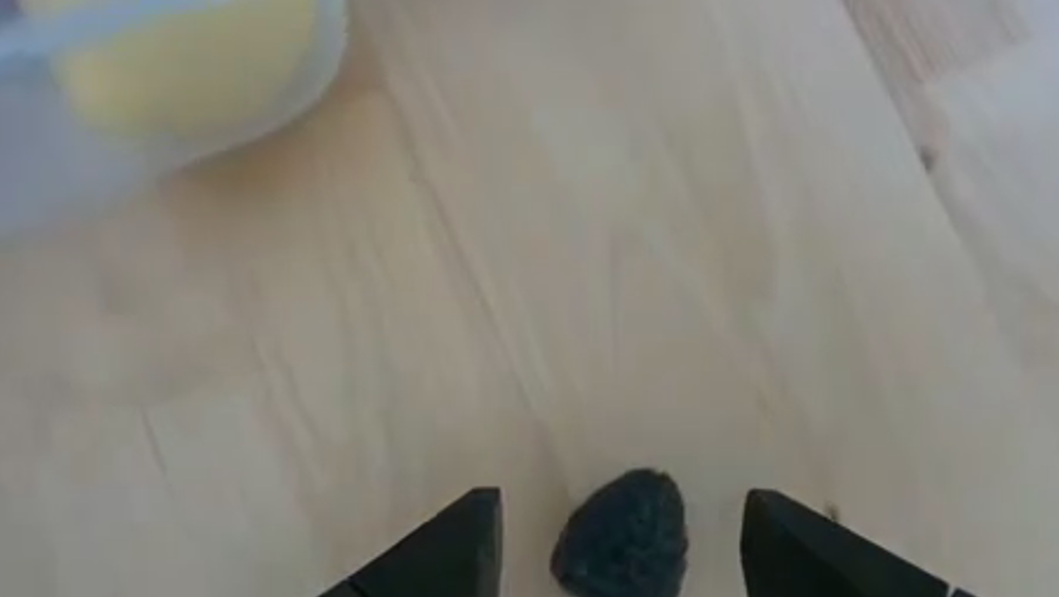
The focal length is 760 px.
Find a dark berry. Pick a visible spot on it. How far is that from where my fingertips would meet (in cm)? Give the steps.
Where the fingertips would meet: at (627, 520), depth: about 11.0 cm
Dark berry: at (625, 544), depth: about 13.4 cm
Ahead = object depth - fingertip depth = 13.4 - 11.0 = 2.4 cm
Right of the fingertips: about 0.2 cm
Down from the fingertips: about 0.9 cm
Total distance = sqrt(ahead^2 + right^2 + down^2) = sqrt(2.4^2 + 0.2^2 + 0.9^2) = 2.6 cm
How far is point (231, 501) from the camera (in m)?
0.141
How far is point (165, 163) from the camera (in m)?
0.145
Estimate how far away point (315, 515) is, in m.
0.142
